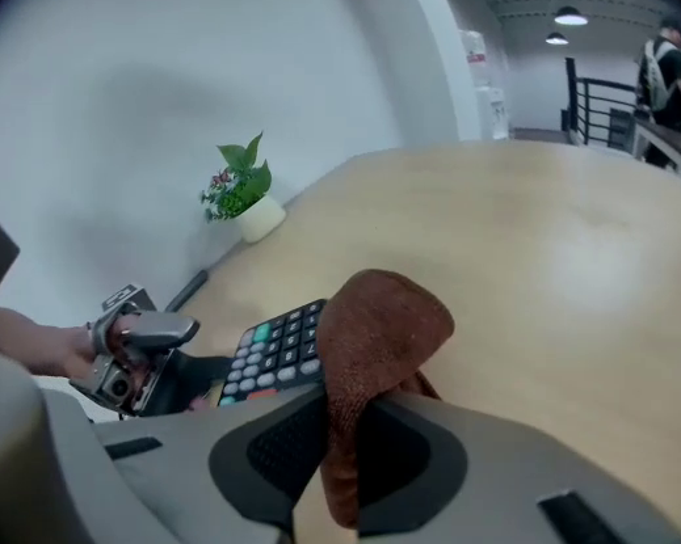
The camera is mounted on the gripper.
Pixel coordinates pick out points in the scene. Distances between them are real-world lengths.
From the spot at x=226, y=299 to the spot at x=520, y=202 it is 19.6 inches.
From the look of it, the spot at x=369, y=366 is 3.6 inches from the camera.
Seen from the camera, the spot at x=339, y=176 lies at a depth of 23.2 inches.
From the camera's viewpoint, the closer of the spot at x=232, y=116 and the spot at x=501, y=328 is the spot at x=501, y=328.
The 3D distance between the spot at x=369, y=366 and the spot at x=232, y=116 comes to 27.2 inches.
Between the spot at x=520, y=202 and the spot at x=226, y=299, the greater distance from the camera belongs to the spot at x=226, y=299.
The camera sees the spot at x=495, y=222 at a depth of 7.9 inches.
